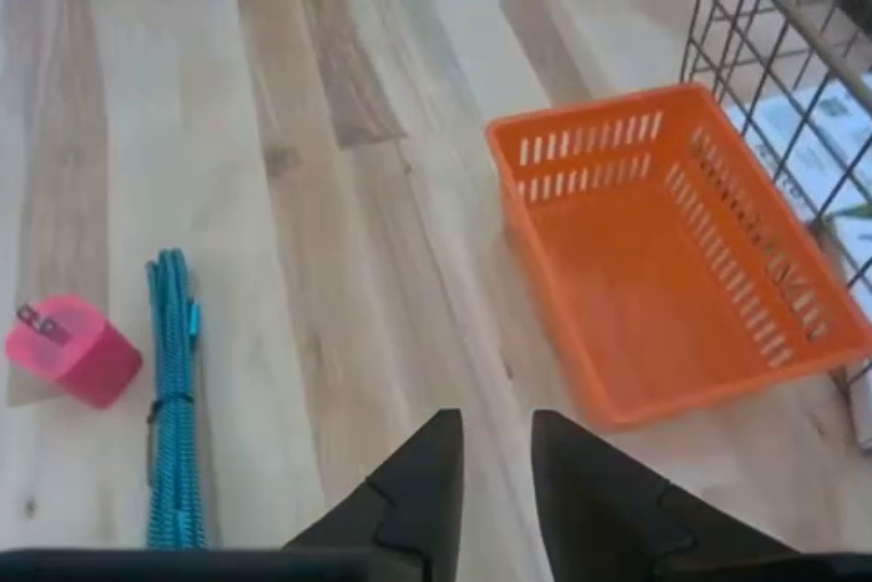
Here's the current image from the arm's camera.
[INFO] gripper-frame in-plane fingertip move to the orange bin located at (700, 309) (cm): right 11.7, down 3.6
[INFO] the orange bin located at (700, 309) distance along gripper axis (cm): 17.8
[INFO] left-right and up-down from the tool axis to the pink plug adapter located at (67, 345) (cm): left 16.3, down 3.4
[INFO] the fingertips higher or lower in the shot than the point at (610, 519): higher
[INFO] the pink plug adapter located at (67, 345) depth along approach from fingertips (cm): 12.5
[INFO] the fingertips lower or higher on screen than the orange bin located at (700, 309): lower
